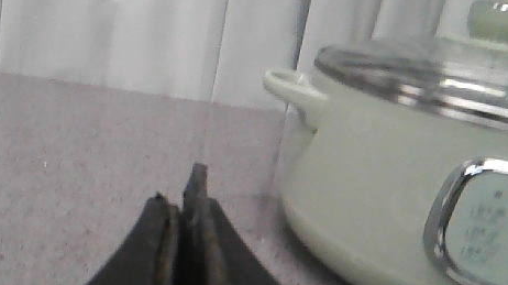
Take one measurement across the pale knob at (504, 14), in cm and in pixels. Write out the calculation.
Real span ≈ 2.7 cm
Edges: (500, 42), (507, 0)
Span in the image = √((507 − 500)² + (42 − 0)²) = 43 px
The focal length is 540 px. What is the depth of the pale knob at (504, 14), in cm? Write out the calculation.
Distance = focal length × real span / span in the image = 540 × 2.7 / 43 = 33.9 cm
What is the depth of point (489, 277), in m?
0.29
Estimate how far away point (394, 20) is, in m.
0.78
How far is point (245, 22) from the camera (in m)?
0.78
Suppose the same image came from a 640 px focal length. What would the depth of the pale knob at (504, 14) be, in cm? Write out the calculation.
Distance = focal length × real span / span in the image = 640 × 2.7 / 43 = 40.2 cm
